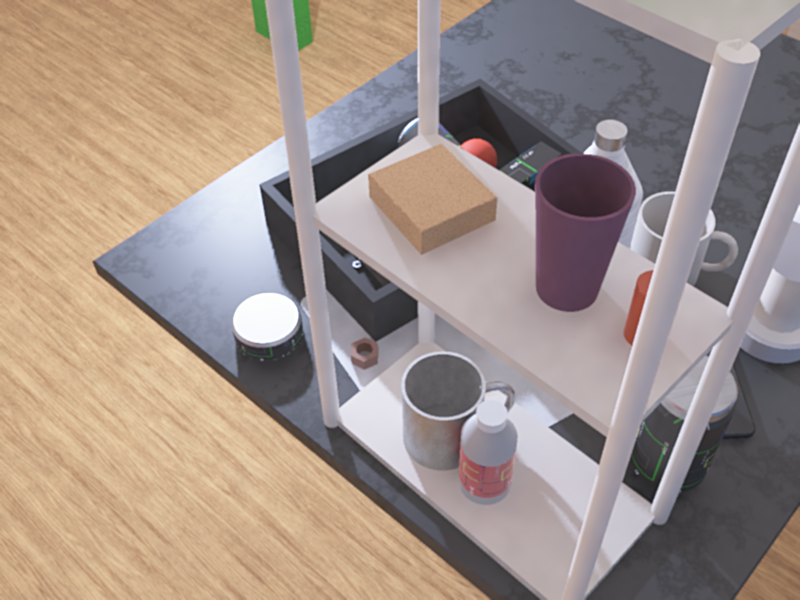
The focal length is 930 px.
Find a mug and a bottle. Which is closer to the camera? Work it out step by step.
Mug: pixel (444, 397), depth ≈ 104.8 cm
Bottle: pixel (487, 454), depth ≈ 90.8 cm
Compare the depths: 90.8 < 104.8
Answer: bottle
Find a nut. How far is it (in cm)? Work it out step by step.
Pixel: (363, 347)
Opposite edges: (365, 338), (365, 369)
Size in the image = 369 - 338 = 31 px
Physical size ≈ 3.9 cm
Depth = focal length * physical size / size in the image = 930 * 3.9 / 31 = 117.0 cm
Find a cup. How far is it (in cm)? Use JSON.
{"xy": [575, 239], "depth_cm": 66.2}
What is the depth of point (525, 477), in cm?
99.9
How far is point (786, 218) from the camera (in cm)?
63.8
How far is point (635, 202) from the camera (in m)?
0.951
